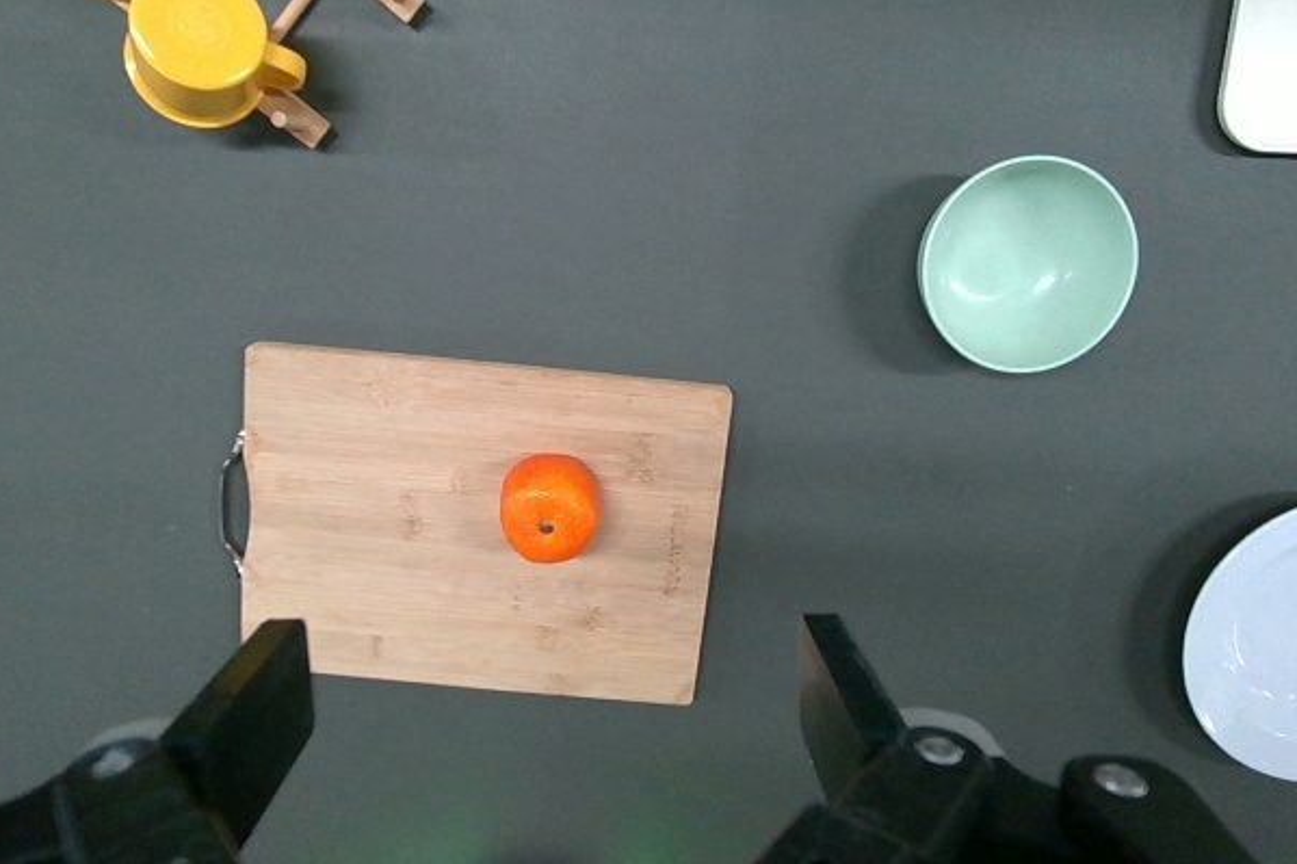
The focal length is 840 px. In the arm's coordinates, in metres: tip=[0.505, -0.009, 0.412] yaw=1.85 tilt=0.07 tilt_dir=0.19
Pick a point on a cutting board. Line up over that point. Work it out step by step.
Cutting board: pixel (486, 518)
Going straight down, the gripper lands at: (599, 351)
Error right in the picture: about -0.082 m
Error up in the picture: about -0.116 m
Picture right, in the arm's axes = (cos(yaw), sin(yaw)) = (cos(1.85), sin(1.85)) = (-0.276, 0.961)
Picture up, in the arm's axes = (-sin(yaw), cos(yaw)) = (-0.961, -0.276)
Move = error right * picture right + error up * picture up = -0.082 * (-0.276, 0.961) + (-0.116) * (-0.961, -0.276) = (0.134, -0.047) m
New position = tip + move = (0.505, -0.009) + (0.134, -0.047) = (0.639, -0.056) m
Distance to move = sqrt(0.134^2 + (-0.047)^2) = 0.142 m
Lined up before the move (within 0.02 m)? 0.142 >= 0.02, so no
